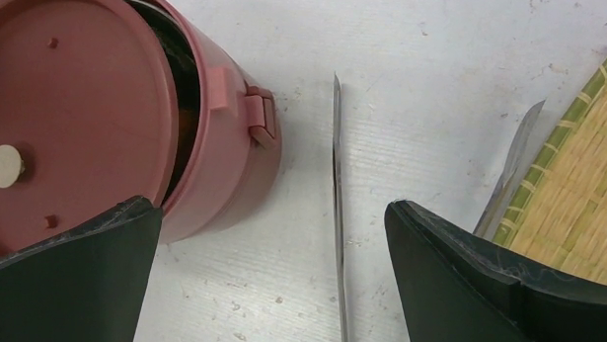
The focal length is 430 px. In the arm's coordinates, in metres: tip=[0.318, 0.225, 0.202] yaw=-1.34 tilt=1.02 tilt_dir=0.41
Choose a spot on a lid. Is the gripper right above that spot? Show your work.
Lid: pixel (53, 144)
Going straight down, the gripper lands at: (343, 205)
Offset right in the image ≈ -0.120 m
Offset up in the image ≈ 0.028 m
Image right, in the arm's axes = (cos(yaw), sin(yaw)) = (cos(-1.34), sin(-1.34)) = (0.229, -0.973)
Image up, in the arm's axes = (-sin(yaw), cos(yaw)) = (0.973, 0.229)
Move = offset right × image right + offset up × image up = -0.120 × (0.229, -0.973) + 0.028 × (0.973, 0.229) = (0.000, 0.123) m
Target = tip + move = (0.318, 0.225) + (0.000, 0.123) = (0.318, 0.348) m
Distance to move = √(0.000² + 0.123²) = 0.123 m
Lined up (within 0.02 m)? 0.123 ≥ 0.02, so no
